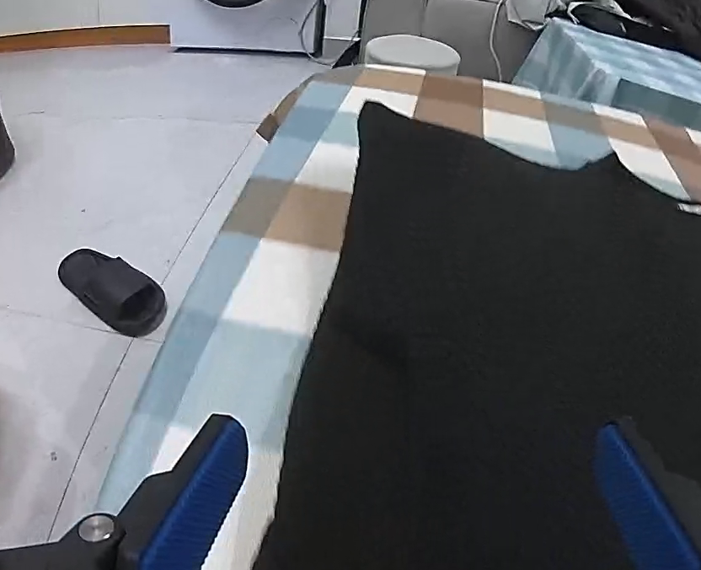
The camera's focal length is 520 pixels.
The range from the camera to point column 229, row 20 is 70.2 in.
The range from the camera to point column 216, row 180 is 47.5 in.
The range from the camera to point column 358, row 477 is 6.7 in.
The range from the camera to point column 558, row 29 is 51.0 in.
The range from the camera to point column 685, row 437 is 7.0 in.
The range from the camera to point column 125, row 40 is 75.3 in.
